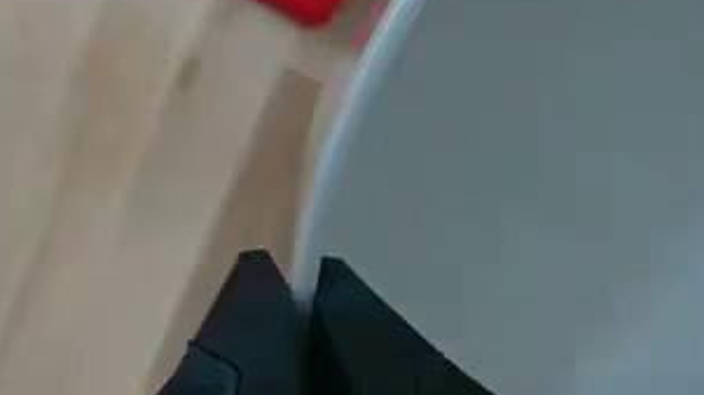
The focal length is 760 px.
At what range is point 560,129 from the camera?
149 millimetres

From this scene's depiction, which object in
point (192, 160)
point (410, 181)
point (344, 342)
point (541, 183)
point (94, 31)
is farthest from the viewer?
point (192, 160)

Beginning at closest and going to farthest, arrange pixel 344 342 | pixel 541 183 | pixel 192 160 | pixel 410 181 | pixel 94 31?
pixel 344 342, pixel 410 181, pixel 541 183, pixel 94 31, pixel 192 160

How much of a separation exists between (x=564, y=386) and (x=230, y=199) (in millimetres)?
225

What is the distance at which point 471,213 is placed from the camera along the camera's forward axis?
0.143m

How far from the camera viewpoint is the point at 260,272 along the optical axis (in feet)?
0.322

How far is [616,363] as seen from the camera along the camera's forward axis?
168mm

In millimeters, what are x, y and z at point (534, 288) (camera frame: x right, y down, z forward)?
(35, 18, 157)

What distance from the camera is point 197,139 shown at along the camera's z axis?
0.349 metres

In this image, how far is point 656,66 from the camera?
15.2 centimetres

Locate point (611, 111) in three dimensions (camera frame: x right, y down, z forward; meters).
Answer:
(0.049, -0.017, 0.153)

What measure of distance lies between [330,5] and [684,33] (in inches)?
9.04

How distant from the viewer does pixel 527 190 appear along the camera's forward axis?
5.90 inches

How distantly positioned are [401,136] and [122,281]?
9.92 inches

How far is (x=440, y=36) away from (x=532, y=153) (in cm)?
3.6

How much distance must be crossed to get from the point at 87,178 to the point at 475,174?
9.32 inches

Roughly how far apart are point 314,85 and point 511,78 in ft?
0.785

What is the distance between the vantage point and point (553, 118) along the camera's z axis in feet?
0.481

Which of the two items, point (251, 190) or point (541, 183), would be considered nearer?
point (541, 183)

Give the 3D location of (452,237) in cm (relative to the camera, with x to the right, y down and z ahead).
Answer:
(1.8, 0.7, 14.2)

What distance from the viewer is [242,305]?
0.087 meters

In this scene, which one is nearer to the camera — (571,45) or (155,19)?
(571,45)

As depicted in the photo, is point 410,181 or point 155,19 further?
point 155,19
